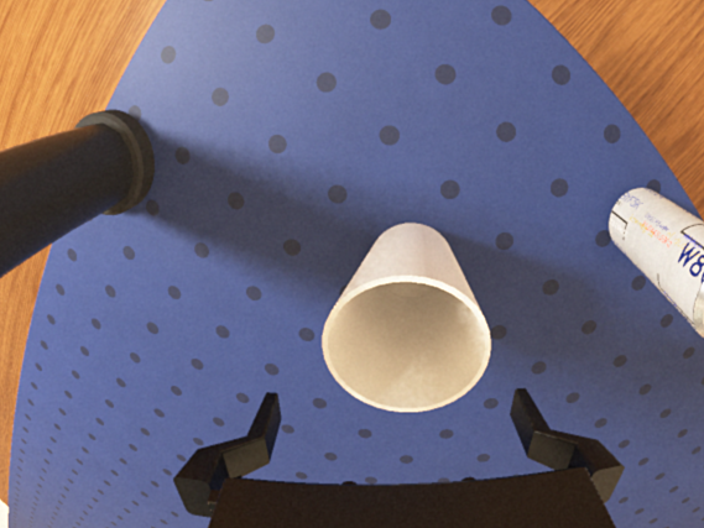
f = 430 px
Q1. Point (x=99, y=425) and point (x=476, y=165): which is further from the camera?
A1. point (x=99, y=425)

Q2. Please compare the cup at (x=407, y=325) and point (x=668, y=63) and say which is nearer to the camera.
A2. the cup at (x=407, y=325)

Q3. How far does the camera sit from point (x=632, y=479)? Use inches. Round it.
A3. 16 in

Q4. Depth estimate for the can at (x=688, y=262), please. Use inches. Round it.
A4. 7 in

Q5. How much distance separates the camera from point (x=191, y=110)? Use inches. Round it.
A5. 12 in

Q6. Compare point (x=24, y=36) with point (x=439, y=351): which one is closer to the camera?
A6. point (x=439, y=351)

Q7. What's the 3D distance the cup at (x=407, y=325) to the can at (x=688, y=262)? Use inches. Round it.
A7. 8 in

